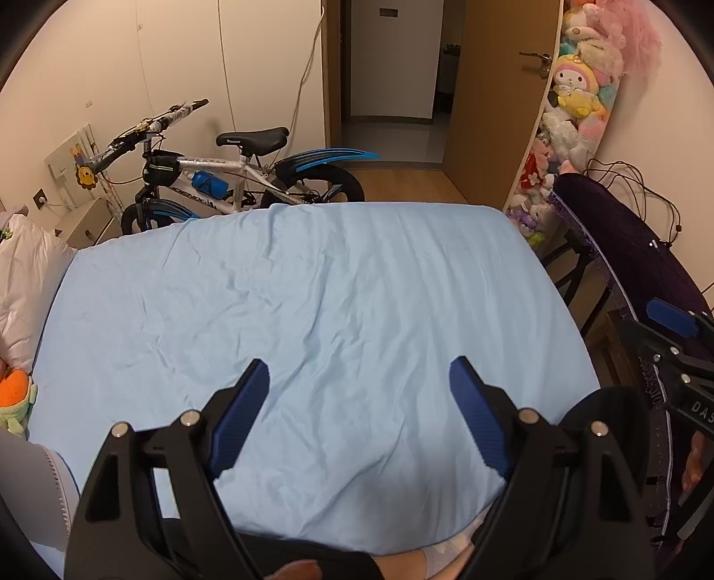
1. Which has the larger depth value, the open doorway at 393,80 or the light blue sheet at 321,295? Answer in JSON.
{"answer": "open doorway"}
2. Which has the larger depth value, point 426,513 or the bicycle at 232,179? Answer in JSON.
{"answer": "bicycle at 232,179"}
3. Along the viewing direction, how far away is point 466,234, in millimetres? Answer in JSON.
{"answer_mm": 583}
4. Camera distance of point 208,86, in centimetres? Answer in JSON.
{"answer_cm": 76.1}
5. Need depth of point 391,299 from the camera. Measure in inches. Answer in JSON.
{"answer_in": 18.5}
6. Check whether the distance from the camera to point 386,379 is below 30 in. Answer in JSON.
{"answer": true}
